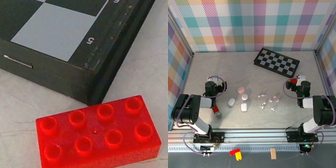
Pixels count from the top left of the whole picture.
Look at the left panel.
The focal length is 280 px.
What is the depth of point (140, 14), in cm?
21.9
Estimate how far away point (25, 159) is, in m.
0.167
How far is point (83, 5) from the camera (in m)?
0.189
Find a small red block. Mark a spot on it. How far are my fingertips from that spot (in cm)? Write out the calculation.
Where the fingertips would meet: at (75, 162), depth ≈ 9.3 cm
Small red block: at (98, 135), depth ≈ 15.0 cm
Forward = object depth − fingertip depth = 15.0 − 9.3 = 5.7 cm
Right of the fingertips ≈ 1.3 cm
Down from the fingertips ≈ 0.7 cm
Distance = √(forward² + right² + down²) = √(5.7² + 1.3² + 0.7²) = 5.9 cm
